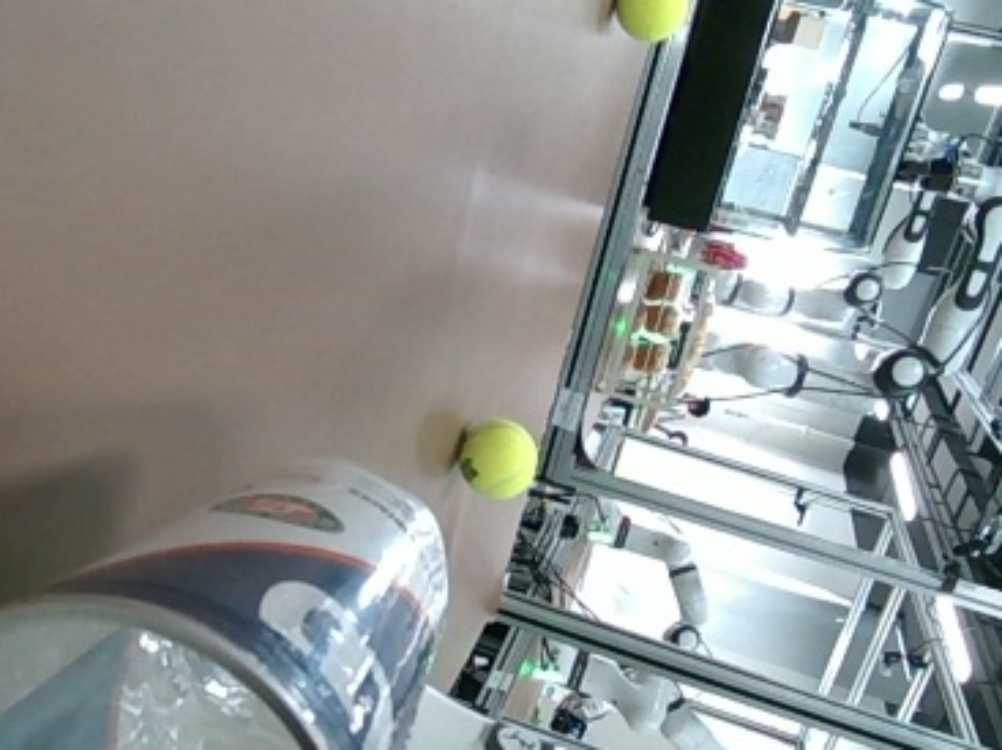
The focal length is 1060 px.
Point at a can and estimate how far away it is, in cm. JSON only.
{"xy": [105, 735], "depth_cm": 19.9}
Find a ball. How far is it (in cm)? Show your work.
Pixel: (501, 454)
Opposite edges: (498, 421), (498, 497)
Size in the image = 497 - 421 = 76 px
Real size ≈ 6.5 cm
Distance = focal length · real size / size in the image = 1060 · 6.5 / 76 = 90.7 cm
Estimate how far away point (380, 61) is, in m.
0.439
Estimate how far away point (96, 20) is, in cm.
24.7
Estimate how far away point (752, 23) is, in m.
1.875
